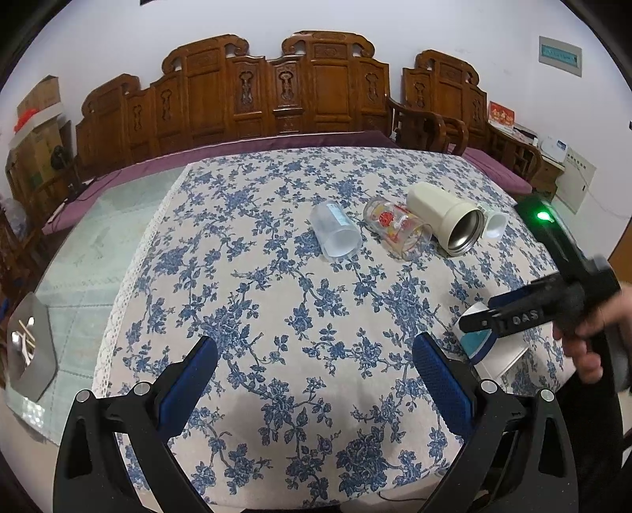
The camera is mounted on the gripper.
The z-distance from the camera to the point at (423, 200) is 38 centimetres.
Relative to the camera, the point at (288, 181) sits at a depth of 53 centimetres.
When the cup at (488, 347) and the point at (417, 345) are compared by camera distance, the farther is the cup at (488, 347).
Measured in 3D, the distance from the cup at (488, 347) to the point at (423, 200) is 27 centimetres.
The point at (201, 127) sits 110 centimetres from the camera.
